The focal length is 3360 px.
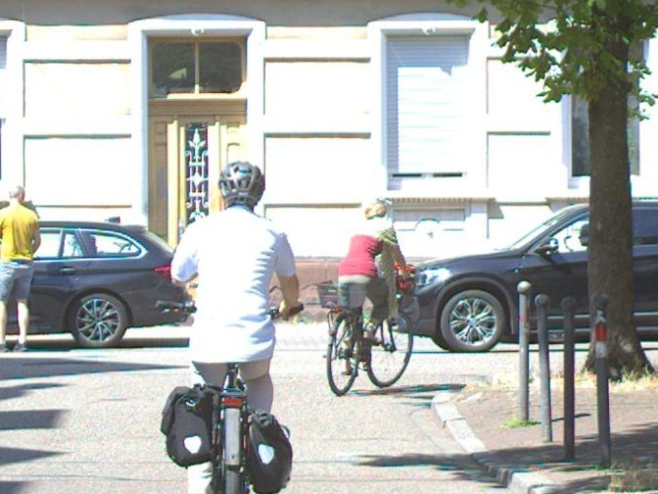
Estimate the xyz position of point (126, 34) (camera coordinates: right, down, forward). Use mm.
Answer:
(-2619, -2729, 43543)

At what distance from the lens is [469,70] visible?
43.9 metres

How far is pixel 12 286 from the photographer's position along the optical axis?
1516 inches

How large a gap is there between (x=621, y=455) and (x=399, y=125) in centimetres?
2194

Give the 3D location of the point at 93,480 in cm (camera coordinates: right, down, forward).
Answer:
(-142, 140, 2027)

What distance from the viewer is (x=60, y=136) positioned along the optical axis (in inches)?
1713

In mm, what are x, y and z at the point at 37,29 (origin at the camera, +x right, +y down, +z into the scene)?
(-3776, -2787, 43483)

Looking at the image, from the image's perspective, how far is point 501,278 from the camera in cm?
3527

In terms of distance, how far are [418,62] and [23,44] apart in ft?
16.9

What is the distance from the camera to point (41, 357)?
34.4 metres

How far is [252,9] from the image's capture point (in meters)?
43.6

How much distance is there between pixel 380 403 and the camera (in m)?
27.6

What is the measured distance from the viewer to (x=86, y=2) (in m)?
43.5

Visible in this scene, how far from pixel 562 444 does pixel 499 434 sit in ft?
4.45

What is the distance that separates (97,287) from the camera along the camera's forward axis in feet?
127
